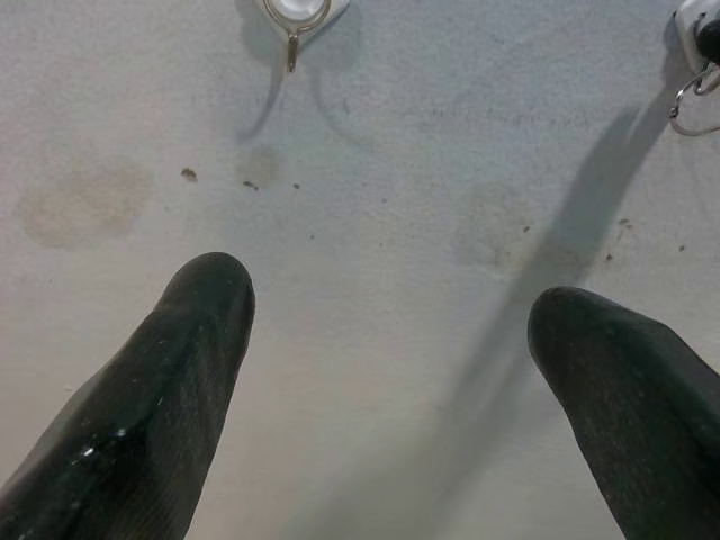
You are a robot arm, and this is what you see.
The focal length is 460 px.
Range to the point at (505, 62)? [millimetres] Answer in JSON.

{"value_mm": 245}

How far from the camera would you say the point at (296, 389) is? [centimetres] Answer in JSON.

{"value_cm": 33.7}

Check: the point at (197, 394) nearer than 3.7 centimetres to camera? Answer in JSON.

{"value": false}

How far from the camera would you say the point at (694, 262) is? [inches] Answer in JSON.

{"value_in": 11.8}

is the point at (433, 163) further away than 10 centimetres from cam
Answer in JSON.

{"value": true}

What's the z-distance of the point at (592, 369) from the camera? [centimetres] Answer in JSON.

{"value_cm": 8.0}

